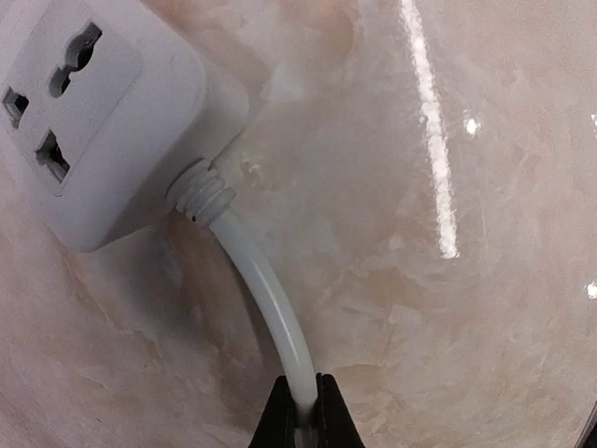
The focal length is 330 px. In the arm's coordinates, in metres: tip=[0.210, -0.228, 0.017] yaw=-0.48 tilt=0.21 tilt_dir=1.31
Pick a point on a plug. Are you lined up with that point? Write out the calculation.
Plug: at (115, 105)
Where the gripper would land: (303, 387)
Error right in the image ≈ -0.029 m
Error up in the image ≈ 0.081 m
Image right, in the arm's axes = (cos(yaw), sin(yaw)) = (cos(-0.48), sin(-0.48)) = (0.887, -0.462)
Image up, in the arm's axes = (-sin(yaw), cos(yaw)) = (0.462, 0.887)
Move = error right × image right + error up × image up = -0.029 × (0.887, -0.462) + 0.081 × (0.462, 0.887) = (0.012, 0.085) m
Target = tip + move = (0.210, -0.228) + (0.012, 0.085) = (0.222, -0.143) m
Length of the move = √(0.012² + 0.085²) = 0.086 m
Lined up (within 0.02 m)? 0.086 ≥ 0.02, so no
